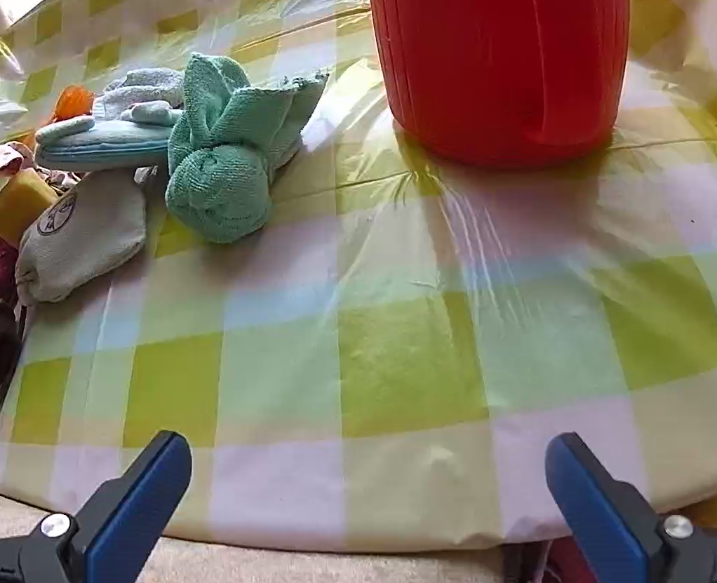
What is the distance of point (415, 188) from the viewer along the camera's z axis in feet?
0.70

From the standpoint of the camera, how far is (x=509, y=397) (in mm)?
151

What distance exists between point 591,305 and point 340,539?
13.5 centimetres

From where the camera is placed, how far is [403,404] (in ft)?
0.52

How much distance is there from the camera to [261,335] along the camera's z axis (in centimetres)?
19.1

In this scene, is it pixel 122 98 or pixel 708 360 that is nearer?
pixel 708 360

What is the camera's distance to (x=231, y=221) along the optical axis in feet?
0.67

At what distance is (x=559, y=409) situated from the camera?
0.14 metres

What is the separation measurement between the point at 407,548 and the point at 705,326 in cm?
15.2

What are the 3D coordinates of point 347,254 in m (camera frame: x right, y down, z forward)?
(-0.005, -0.017, 0.202)

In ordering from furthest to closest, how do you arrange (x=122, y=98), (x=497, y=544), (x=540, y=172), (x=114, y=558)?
(x=122, y=98)
(x=540, y=172)
(x=497, y=544)
(x=114, y=558)

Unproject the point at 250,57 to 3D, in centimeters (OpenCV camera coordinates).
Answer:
(-10.2, -21.9, 35.4)

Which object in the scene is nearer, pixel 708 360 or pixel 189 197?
pixel 708 360

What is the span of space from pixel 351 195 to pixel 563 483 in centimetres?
17.1

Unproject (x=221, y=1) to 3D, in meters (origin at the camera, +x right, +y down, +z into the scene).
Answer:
(-0.168, -0.355, 0.421)

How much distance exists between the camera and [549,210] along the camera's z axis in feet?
0.62

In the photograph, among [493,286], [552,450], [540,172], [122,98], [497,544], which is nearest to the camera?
[552,450]

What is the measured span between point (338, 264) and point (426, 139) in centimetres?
8.2

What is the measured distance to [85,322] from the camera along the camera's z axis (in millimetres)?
226

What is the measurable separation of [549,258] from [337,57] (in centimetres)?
24.1

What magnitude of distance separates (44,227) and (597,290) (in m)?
0.31

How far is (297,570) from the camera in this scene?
129mm

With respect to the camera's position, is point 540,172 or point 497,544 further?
point 540,172
